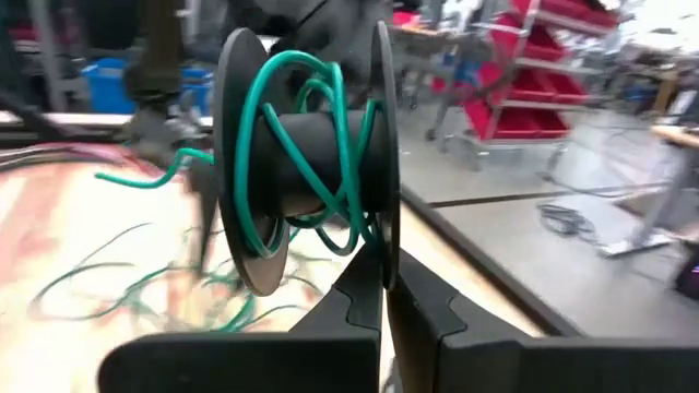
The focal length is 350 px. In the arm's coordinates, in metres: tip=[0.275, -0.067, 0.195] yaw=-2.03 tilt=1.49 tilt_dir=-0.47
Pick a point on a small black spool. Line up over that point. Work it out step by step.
Small black spool: pixel (282, 197)
Spot straight below the gripper: (385, 258)
Offset right in the image: about -0.034 m
Offset up in the image: about 0.008 m
Image right, in the arm's axes = (cos(yaw), sin(yaw)) = (cos(-2.03), sin(-2.03)) = (-0.443, -0.896)
Image up, in the arm's axes = (-sin(yaw), cos(yaw)) = (0.896, -0.443)
Move = offset right * image right + offset up * image up = -0.034 * (-0.443, -0.896) + 0.008 * (0.896, -0.443) = (0.022, 0.027) m
Goal = tip + move = (0.275, -0.067) + (0.022, 0.027) = (0.297, -0.040) m
Distance to move = sqrt(0.022^2 + 0.027^2) = 0.035 m
Lined up before moving (within 0.02 m)? 0.035 >= 0.02, so no
